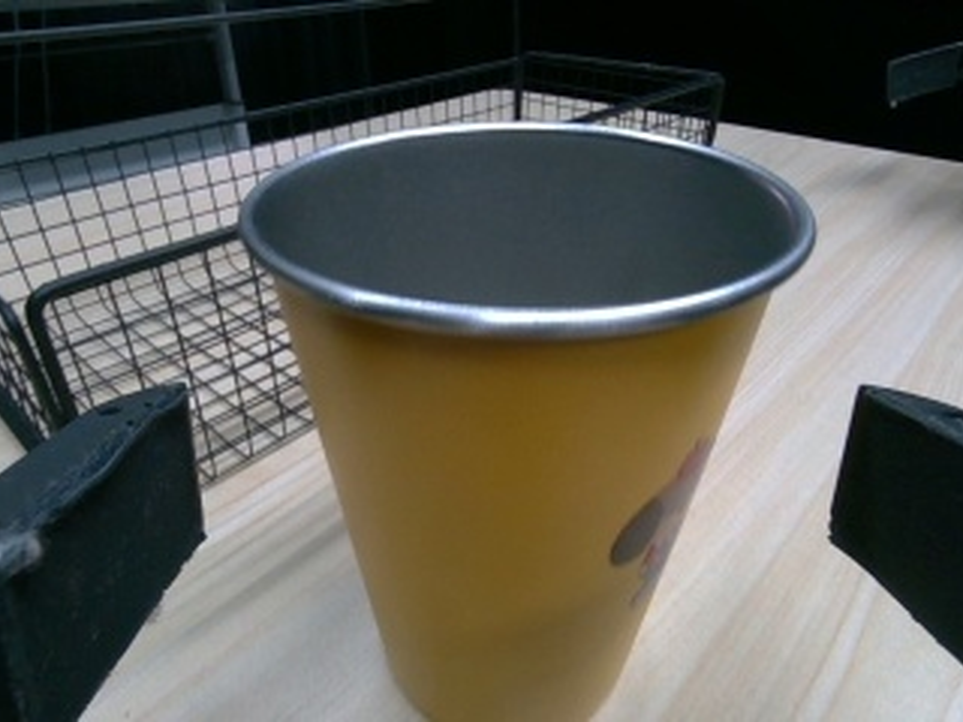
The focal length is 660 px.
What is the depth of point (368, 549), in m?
0.12
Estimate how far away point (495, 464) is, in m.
0.09
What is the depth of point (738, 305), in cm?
7.6
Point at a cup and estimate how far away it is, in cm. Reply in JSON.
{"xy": [531, 269], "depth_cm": 14.5}
